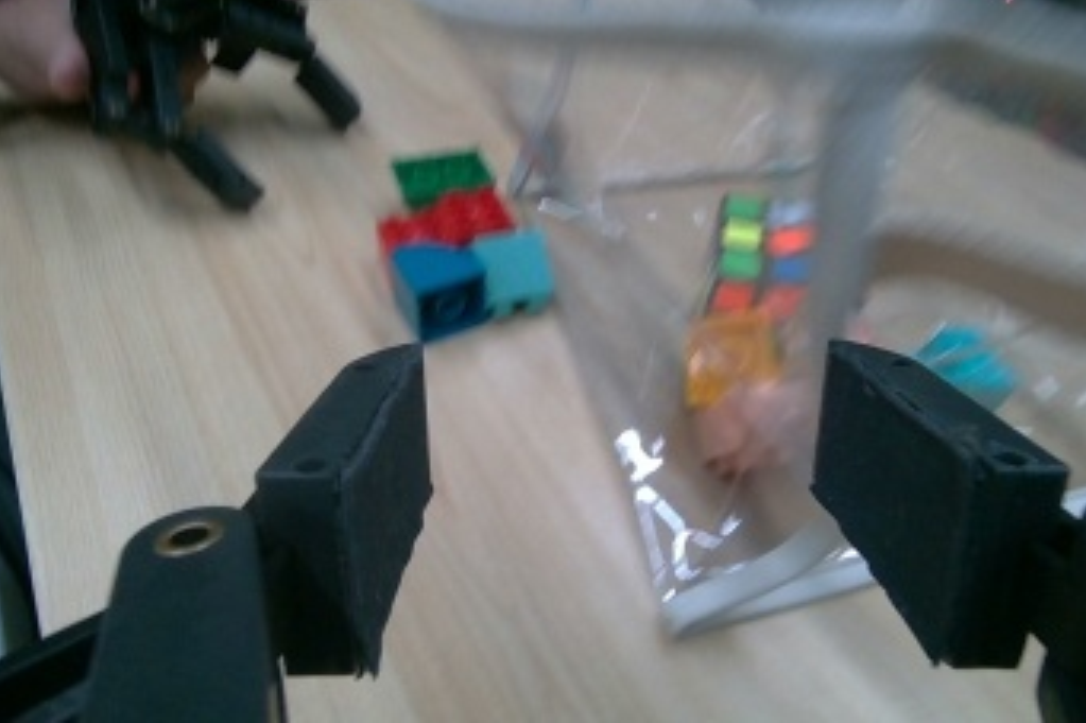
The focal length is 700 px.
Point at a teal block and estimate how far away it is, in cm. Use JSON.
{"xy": [514, 253], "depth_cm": 30.1}
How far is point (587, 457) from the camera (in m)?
0.26
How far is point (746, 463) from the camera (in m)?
0.25
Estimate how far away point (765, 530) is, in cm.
24.8
